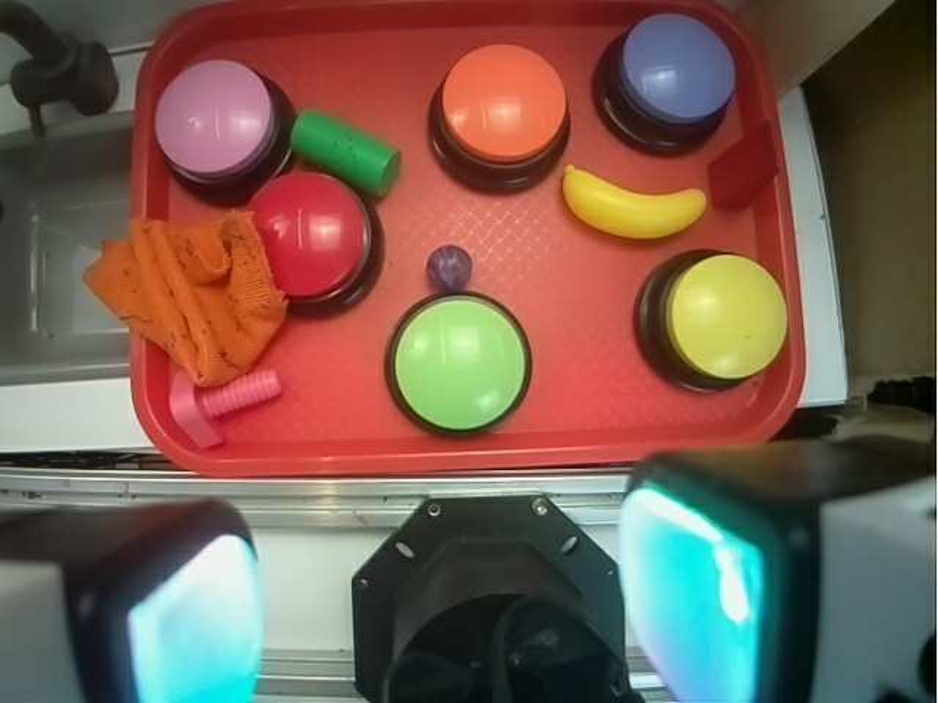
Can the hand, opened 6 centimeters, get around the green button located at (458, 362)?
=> no
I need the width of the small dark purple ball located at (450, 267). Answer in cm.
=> 2.6 centimeters
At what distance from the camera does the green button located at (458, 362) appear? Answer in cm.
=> 26.6 centimeters
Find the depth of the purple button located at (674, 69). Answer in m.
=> 0.274 meters
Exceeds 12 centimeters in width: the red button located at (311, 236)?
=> no
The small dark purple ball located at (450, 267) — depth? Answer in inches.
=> 10.8 inches
